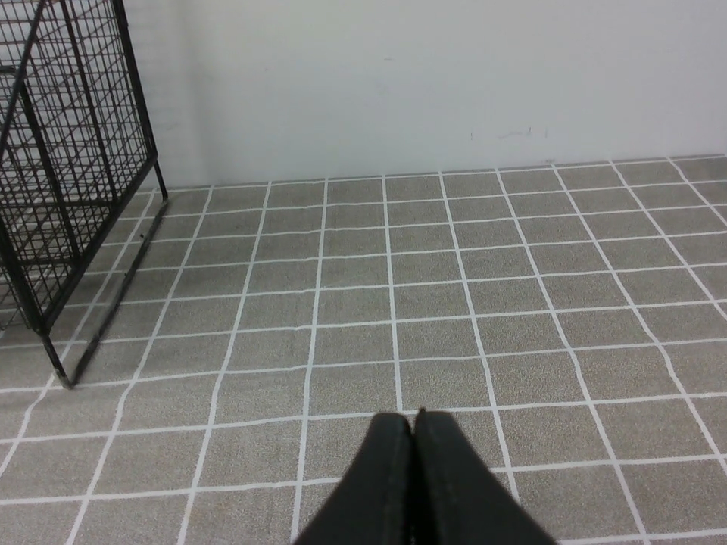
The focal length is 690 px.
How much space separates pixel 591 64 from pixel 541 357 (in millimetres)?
291

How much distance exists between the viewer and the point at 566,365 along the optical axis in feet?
1.382

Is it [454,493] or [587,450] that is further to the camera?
[587,450]

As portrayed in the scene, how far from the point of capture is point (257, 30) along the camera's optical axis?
570mm

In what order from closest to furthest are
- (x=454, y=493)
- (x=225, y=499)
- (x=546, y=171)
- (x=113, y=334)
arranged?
(x=454, y=493) < (x=225, y=499) < (x=113, y=334) < (x=546, y=171)

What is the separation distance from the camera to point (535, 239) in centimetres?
54.7

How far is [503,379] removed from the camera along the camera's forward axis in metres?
0.415

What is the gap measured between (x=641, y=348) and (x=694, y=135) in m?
0.288

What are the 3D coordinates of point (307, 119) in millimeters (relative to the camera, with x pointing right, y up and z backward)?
(-49, 136, -617)

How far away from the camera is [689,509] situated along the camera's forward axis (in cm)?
32.9

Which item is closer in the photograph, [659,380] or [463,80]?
[659,380]

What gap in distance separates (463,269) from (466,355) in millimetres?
99

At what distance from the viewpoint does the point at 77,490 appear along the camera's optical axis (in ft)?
1.205

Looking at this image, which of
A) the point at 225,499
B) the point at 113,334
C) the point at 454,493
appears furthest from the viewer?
the point at 113,334

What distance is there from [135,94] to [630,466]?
473 mm

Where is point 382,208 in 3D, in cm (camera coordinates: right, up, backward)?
(1.7, 5.7, -61.1)

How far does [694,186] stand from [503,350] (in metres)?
0.292

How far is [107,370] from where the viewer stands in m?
0.449

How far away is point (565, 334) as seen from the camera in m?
0.446

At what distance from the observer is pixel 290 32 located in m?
0.571

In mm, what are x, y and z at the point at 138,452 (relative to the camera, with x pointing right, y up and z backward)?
(-125, -100, -387)

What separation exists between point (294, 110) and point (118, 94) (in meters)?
0.144

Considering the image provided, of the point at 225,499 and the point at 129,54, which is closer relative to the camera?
the point at 225,499
